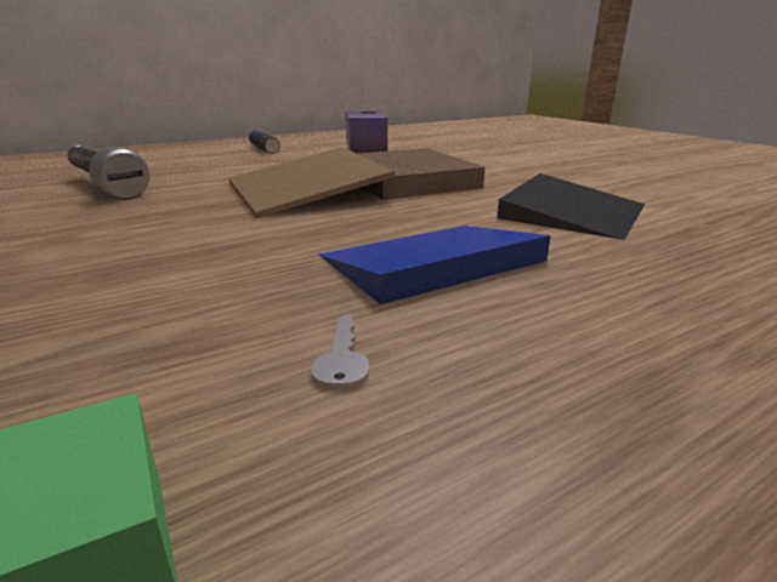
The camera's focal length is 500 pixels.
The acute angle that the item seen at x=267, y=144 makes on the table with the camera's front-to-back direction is 30 deg.
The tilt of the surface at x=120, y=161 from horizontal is 90 deg.
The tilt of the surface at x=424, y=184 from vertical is 0 deg.
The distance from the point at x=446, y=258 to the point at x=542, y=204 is 13.9 cm.
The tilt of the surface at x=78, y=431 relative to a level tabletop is 0 deg.
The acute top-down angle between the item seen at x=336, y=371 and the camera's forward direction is 0 deg.
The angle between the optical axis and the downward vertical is 64 deg.
